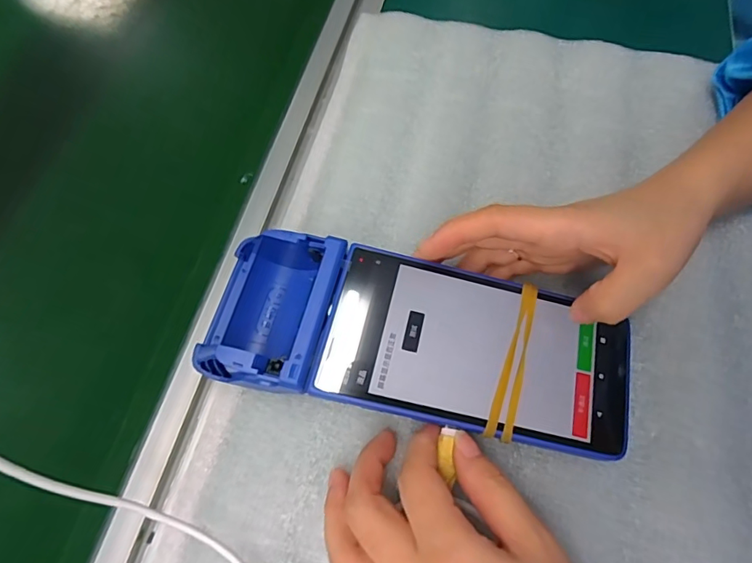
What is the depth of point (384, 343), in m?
0.235
